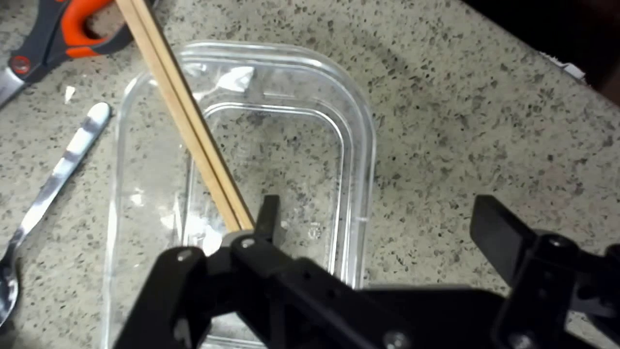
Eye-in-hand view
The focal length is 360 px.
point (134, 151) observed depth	24 centimeters
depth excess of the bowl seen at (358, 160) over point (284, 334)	13 centimeters
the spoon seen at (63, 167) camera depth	24 centimeters
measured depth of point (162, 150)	24 centimeters
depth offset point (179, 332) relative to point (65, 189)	-16 centimeters
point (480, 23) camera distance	22 centimeters
